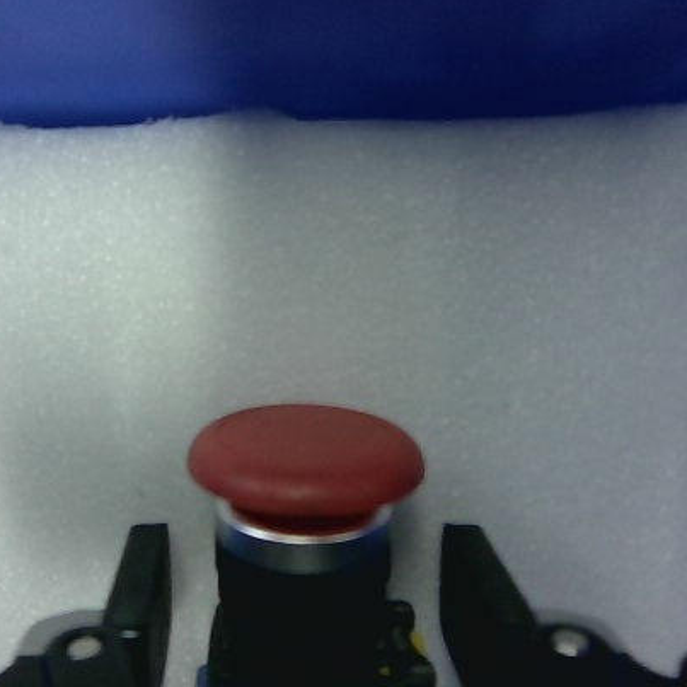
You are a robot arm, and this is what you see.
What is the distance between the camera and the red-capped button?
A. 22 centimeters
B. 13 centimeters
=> B.
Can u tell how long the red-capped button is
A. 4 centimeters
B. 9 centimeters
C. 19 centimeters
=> A.
